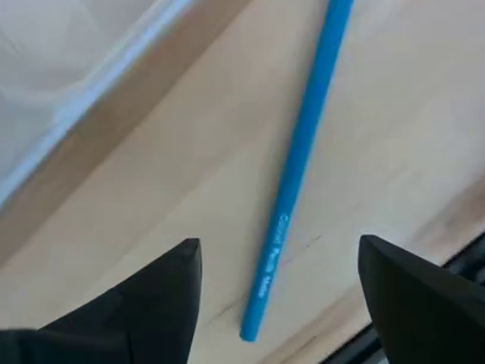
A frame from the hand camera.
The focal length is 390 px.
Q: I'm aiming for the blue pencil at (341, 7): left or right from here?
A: right
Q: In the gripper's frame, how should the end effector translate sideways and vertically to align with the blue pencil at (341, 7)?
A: right: 2.1 centimetres, up: 6.7 centimetres
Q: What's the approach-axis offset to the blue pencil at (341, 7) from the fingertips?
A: 3.6 centimetres
